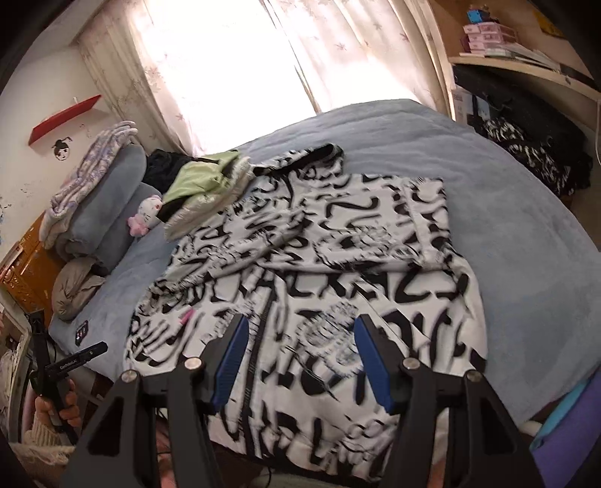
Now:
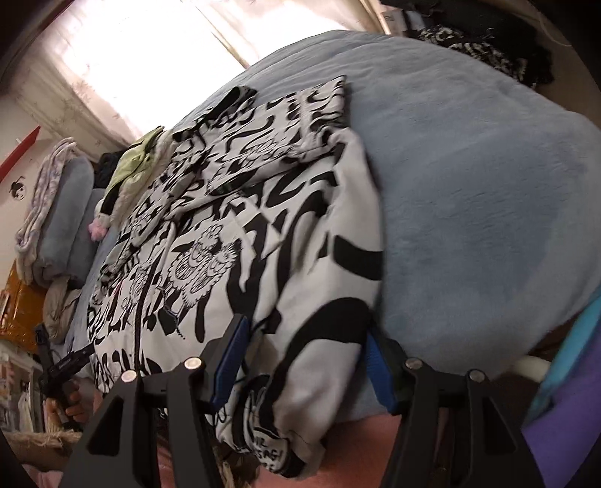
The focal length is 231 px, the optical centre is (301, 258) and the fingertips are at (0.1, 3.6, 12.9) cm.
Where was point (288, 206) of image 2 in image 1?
[421, 310]
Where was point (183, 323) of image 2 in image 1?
[339, 388]
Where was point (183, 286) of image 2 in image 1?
[321, 353]
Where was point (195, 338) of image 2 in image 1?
[354, 402]
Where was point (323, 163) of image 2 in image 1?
[441, 278]
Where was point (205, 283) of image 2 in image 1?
[355, 358]
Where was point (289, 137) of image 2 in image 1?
[403, 235]
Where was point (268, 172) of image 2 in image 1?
[393, 268]
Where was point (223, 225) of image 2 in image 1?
[357, 306]
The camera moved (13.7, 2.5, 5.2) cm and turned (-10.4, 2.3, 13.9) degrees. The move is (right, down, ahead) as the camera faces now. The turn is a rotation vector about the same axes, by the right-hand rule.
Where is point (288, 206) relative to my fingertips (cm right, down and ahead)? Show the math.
In image 1: (421, 310)
Lens distortion: too large to triangulate
Depth by eye ≈ 17.7 cm
Right of the camera = (x - centre x) × depth / focal length = (288 - 301) × 17.7 / 231 = -1.0 cm
Down from the camera = (y - centre y) × depth / focal length = (206 - 258) × 17.7 / 231 = -4.0 cm
From the fingertips = (right, down, depth) - fingertips = (-1.0, -4.0, 17.7) - (0.1, 3.6, 12.9) = (-1.1, -7.6, 4.8) cm
Between the fingers? no
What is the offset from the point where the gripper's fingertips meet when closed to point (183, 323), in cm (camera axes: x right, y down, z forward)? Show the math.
In image 1: (339, 388)
Lens distortion: too large to triangulate
Depth by eye ≈ 15.2 cm
Right of the camera ≈ -8.8 cm
Down from the camera ≈ 4.8 cm
From the fingertips = (right, down, depth) - fingertips = (-8.8, 4.8, 15.2) - (0.1, 3.6, 12.9) = (-8.9, 1.2, 2.3) cm
Between the fingers? no
